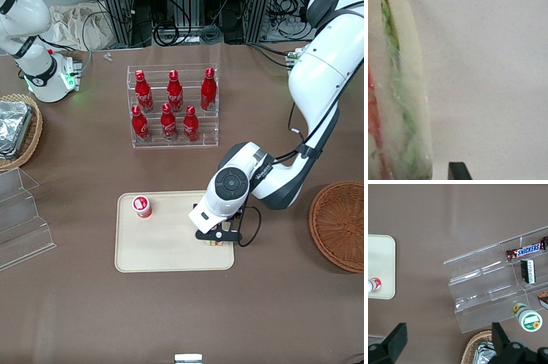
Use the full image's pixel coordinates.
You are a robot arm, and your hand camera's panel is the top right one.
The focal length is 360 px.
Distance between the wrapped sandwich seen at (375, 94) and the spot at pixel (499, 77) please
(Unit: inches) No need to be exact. 4 inches
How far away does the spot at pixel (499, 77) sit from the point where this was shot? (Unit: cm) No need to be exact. 23 centimeters
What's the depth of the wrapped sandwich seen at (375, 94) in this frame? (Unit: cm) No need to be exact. 16 centimeters
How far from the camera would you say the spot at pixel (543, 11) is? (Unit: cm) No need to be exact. 22 centimeters
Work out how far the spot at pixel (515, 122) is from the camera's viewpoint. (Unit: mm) 246 millimeters
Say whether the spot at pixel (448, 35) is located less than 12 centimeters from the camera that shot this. no
